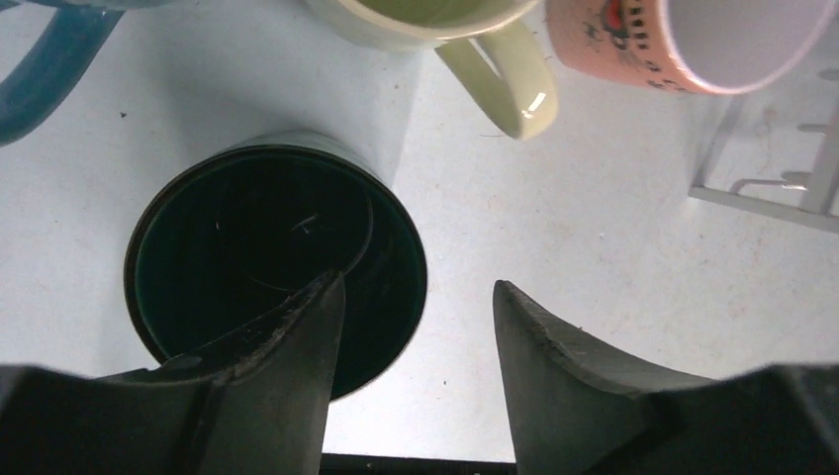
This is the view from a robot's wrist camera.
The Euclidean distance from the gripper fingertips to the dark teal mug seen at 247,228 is 9.9 centimetres.
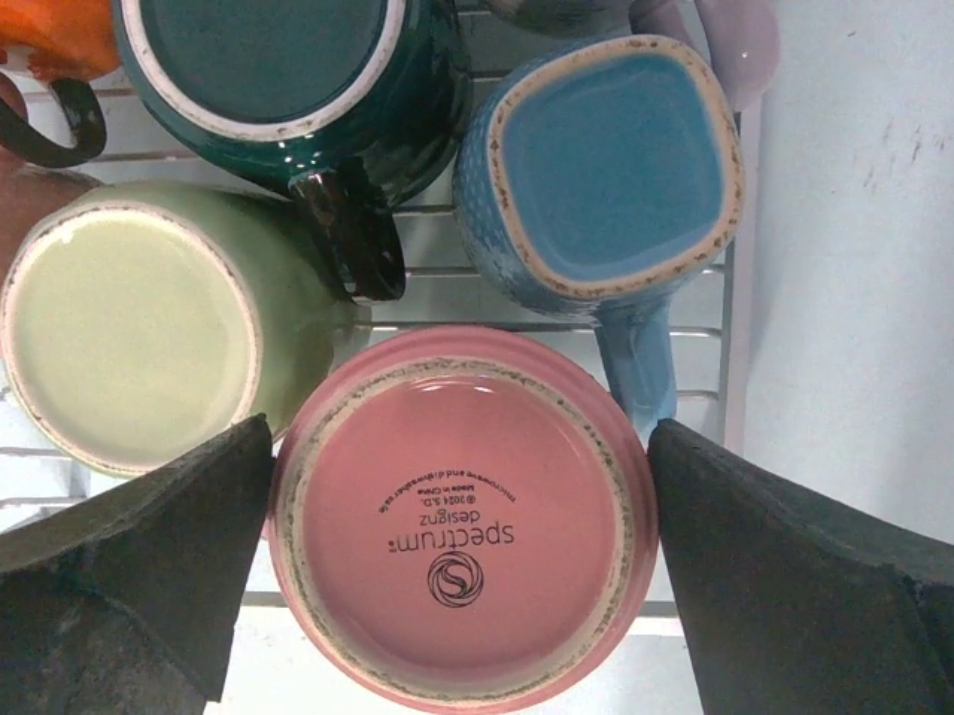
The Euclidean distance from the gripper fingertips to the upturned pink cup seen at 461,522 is 2.6 centimetres.
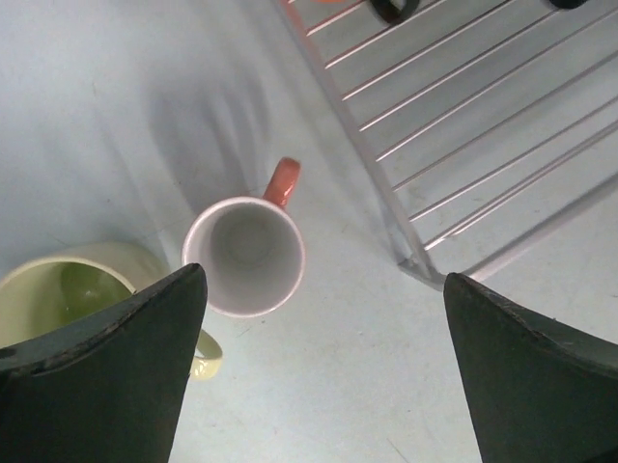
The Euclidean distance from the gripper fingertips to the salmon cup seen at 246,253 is 18.0 centimetres.
